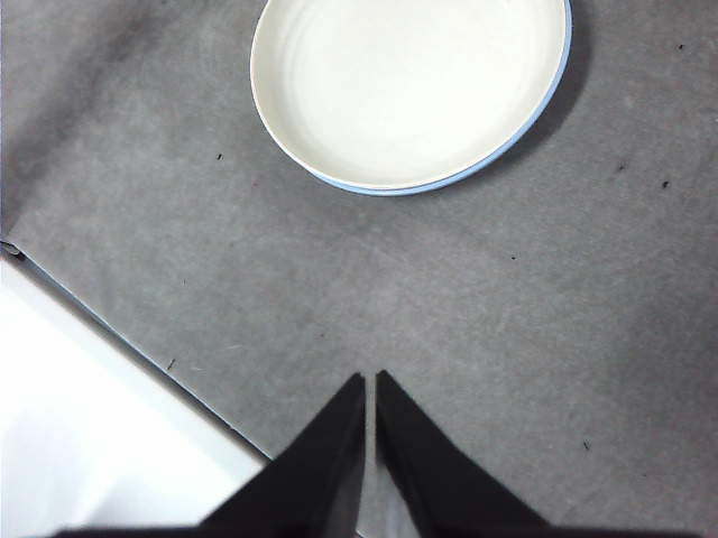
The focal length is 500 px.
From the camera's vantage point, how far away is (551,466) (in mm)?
263

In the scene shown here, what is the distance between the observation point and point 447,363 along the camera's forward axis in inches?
11.53

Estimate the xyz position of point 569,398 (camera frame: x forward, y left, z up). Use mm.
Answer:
(268, -106, -69)

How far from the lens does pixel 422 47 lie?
1.139ft

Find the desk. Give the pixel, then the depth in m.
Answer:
(539, 337), 0.280 m

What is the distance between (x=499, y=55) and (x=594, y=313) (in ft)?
0.566

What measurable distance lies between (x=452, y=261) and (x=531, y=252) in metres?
0.045

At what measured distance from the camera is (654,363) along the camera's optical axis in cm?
25.9

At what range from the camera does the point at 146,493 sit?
1.096 ft

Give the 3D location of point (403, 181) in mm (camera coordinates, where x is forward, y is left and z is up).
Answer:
(319, -22, 55)

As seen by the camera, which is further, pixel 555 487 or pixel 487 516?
pixel 555 487

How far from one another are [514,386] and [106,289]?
30.7 cm

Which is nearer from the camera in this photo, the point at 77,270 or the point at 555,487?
the point at 555,487

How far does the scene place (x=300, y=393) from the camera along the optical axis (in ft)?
1.043

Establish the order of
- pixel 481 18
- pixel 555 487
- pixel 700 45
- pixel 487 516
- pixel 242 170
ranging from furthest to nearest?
pixel 242 170
pixel 481 18
pixel 700 45
pixel 555 487
pixel 487 516

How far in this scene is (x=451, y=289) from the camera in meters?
0.303

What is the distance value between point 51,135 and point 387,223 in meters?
0.338

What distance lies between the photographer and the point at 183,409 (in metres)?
0.342

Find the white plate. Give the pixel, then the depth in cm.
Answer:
(404, 84), 34.5 cm
